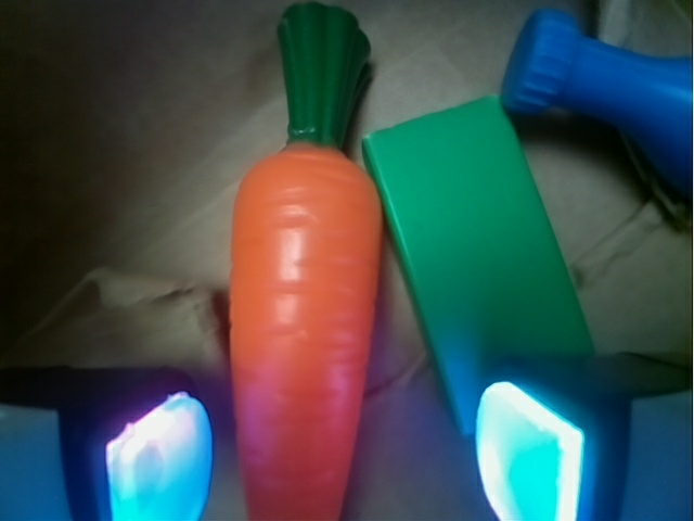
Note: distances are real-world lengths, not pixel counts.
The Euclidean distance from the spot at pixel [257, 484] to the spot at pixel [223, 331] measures 34 millimetres.
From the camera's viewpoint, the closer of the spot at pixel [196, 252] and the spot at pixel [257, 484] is the spot at pixel [257, 484].
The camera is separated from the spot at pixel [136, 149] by 87 millimetres.
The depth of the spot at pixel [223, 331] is 84 millimetres.
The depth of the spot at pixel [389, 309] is 81 millimetres.
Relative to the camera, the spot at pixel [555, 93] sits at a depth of 60 millimetres.
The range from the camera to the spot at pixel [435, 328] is 70 millimetres.
